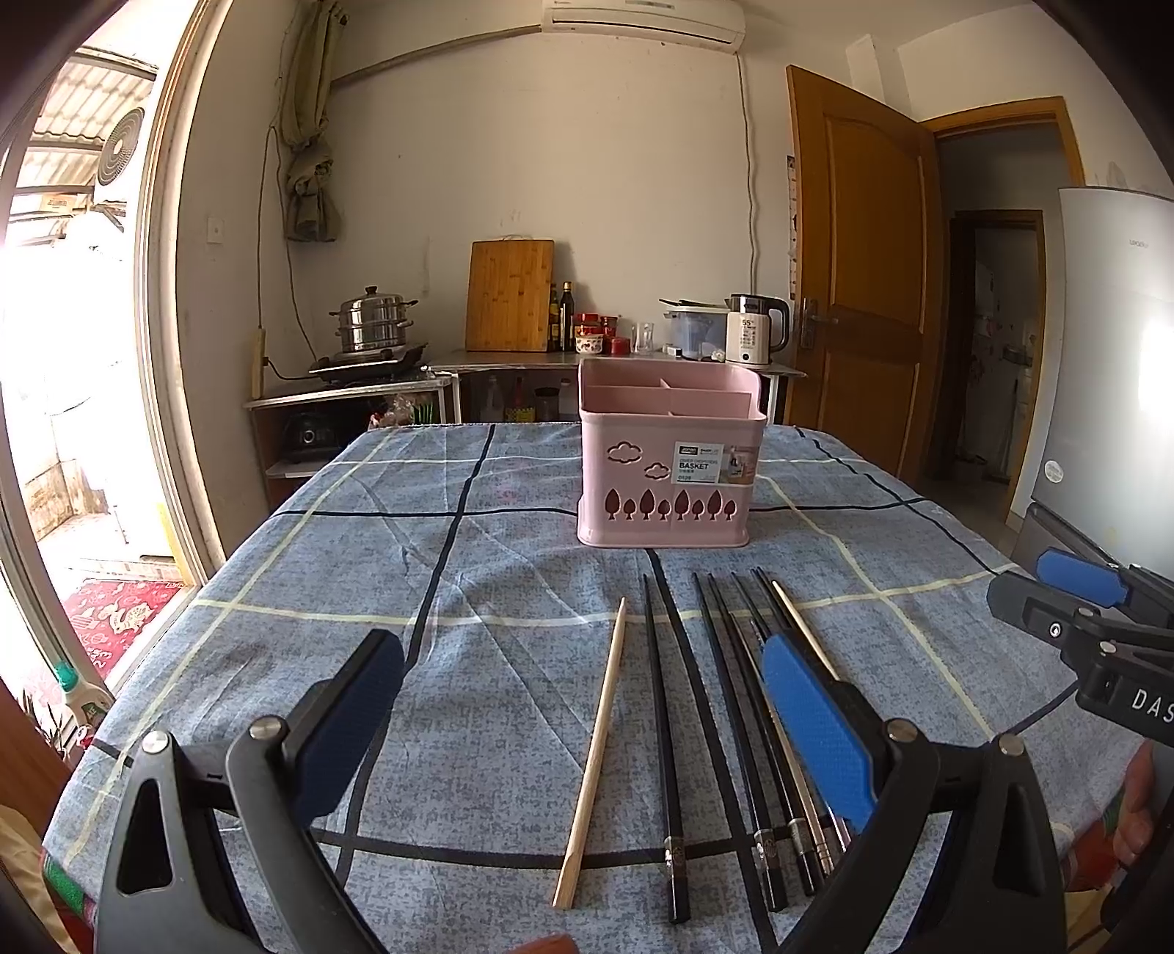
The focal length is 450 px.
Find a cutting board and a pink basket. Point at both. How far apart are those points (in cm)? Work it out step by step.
Cutting board: at (507, 316), depth ≈ 154.6 cm
Pink basket: at (670, 432), depth ≈ 32.8 cm
Gap in the image plane ≈ 71.9 cm
Depth gap = 154.6 - 32.8 = 121.8 cm
Distance = sqrt(gap in the image plane^2 + depth gap^2) = sqrt(71.9^2 + 121.8^2) = 141.4 cm
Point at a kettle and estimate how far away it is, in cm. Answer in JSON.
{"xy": [752, 312], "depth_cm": 124.0}
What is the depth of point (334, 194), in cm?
129.5
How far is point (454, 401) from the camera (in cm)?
128.2
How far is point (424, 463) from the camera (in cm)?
53.4
